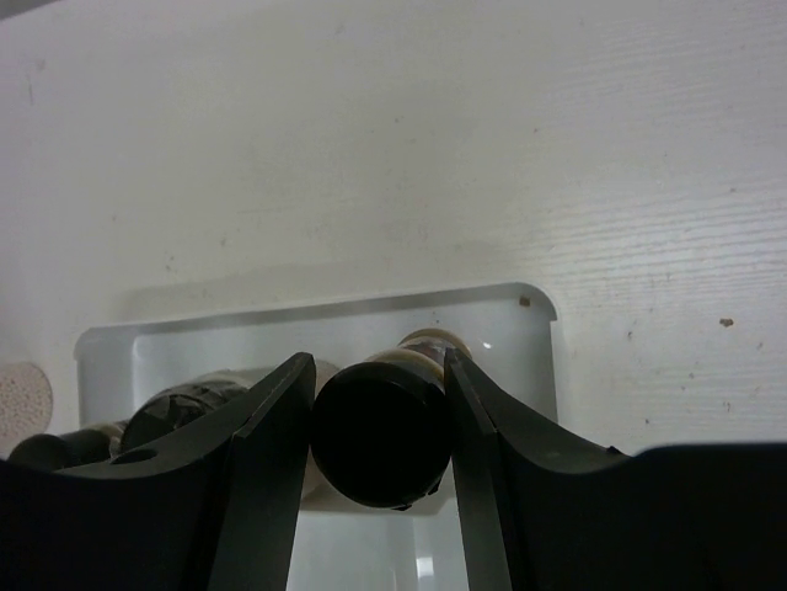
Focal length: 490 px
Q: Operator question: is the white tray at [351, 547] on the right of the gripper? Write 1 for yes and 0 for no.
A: 0
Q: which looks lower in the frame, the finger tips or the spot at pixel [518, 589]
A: the spot at pixel [518, 589]
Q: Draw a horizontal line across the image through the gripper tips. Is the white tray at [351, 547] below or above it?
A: below
